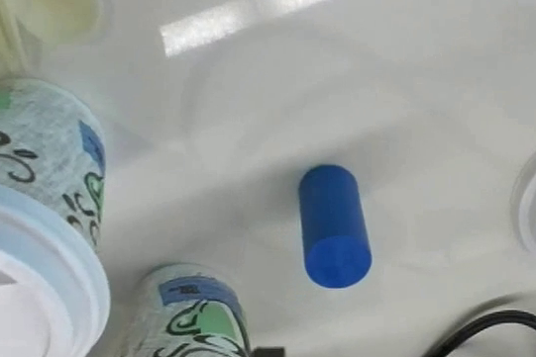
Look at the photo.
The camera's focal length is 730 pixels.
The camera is 12.1 in above the tabletop.
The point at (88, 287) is 4.6 in above the tabletop.
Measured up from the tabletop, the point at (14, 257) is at 5.0 in.
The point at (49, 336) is 5.0 in above the tabletop.
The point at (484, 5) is 0.0 in above the tabletop.
